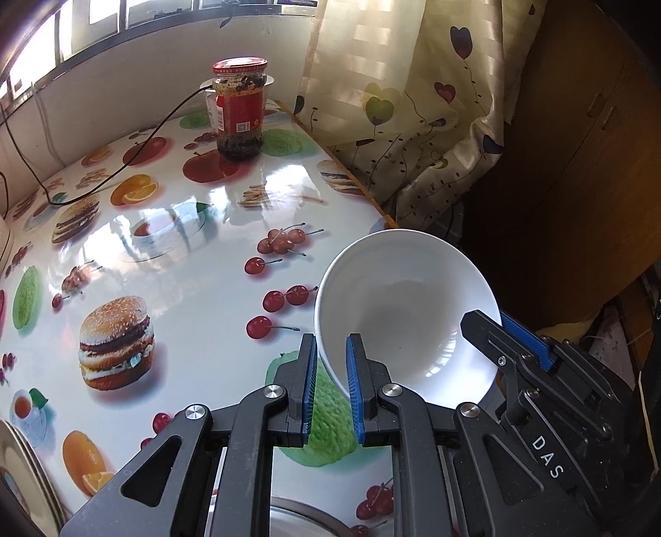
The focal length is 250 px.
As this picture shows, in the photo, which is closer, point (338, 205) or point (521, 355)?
point (521, 355)

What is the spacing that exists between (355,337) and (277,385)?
0.045 metres

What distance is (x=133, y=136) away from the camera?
315 millimetres

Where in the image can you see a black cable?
[103, 182]

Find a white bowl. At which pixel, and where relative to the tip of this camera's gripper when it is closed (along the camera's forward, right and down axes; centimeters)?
(407, 306), offset (2.5, 5.1, -1.6)

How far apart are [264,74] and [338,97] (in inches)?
7.01

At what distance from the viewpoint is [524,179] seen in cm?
57.1

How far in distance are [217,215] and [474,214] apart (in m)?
0.829

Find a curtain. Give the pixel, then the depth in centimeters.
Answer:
[413, 116], 36.5 centimeters

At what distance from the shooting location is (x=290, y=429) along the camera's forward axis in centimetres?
6.6

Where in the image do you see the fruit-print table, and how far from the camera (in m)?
(174, 264), 0.206 m

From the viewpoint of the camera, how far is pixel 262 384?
169 mm

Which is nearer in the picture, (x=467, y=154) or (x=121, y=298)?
(x=121, y=298)

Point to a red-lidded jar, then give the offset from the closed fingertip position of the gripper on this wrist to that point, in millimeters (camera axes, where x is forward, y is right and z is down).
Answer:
(240, 116), offset (115, -105, -226)

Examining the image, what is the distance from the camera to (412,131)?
0.383 meters

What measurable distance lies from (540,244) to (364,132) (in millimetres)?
675

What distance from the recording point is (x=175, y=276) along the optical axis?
200 mm

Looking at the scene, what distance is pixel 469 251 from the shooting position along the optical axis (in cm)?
83.5

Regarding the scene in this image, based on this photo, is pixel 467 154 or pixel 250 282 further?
pixel 467 154

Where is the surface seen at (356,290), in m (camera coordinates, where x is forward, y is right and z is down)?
(0.143, 0.016, 0.008)

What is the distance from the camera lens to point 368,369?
9.0cm

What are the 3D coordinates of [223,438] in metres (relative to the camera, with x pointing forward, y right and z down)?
(0.063, -0.033, 0.051)
